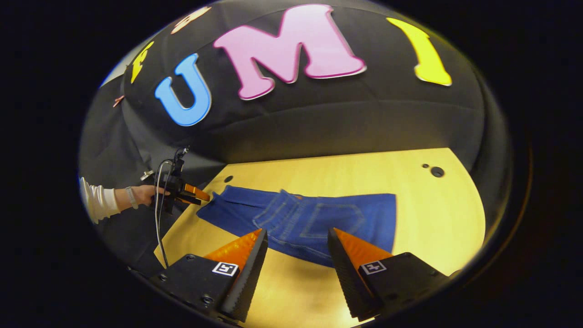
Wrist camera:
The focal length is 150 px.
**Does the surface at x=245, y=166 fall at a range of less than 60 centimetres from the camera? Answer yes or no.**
No.

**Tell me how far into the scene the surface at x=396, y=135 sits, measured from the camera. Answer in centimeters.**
37.7 centimetres.

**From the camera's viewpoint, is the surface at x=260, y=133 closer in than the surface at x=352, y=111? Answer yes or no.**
No.

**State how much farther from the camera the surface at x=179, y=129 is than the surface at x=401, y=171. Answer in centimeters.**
15.8 centimetres.

